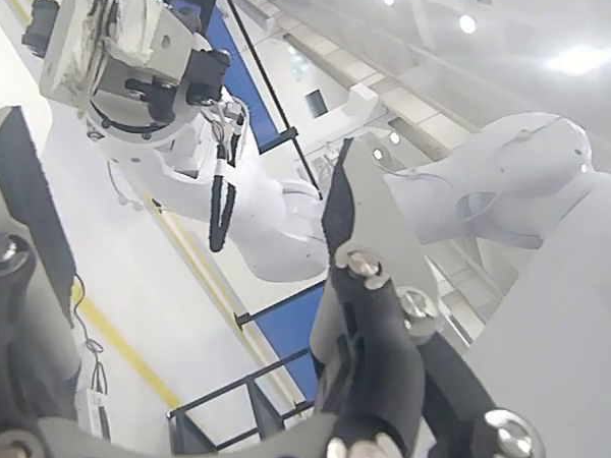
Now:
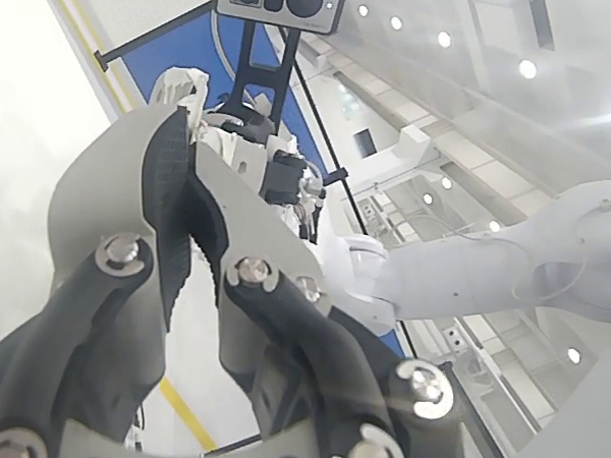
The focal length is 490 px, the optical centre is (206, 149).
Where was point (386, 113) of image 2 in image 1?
[335, 73]
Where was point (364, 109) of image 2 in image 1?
[314, 70]
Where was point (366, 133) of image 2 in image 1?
[316, 94]
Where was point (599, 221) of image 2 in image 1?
[517, 151]
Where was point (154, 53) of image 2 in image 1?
hidden
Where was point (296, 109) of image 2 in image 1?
[245, 71]
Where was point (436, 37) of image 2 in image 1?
out of view
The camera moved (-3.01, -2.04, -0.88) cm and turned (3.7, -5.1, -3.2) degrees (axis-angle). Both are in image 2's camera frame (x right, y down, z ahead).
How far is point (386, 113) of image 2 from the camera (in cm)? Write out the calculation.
Match in image 1: (335, 73)
Lens distortion: small
With the camera's turn undone = (335, 73) rotated by (-3.7, 5.1, 3.2) degrees = (385, 112)
Shift in x = 385 − 386 = -1 px, too small to triangulate
Estimated depth ≈ 678.5 cm
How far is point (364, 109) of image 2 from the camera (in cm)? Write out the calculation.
Match in image 1: (314, 70)
Lens distortion: small
With the camera's turn undone = (314, 70) rotated by (-3.7, 5.1, 3.2) degrees = (363, 108)
Shift in x = 363 − 364 = -1 px, too small to triangulate
Estimated depth ≈ 689.3 cm
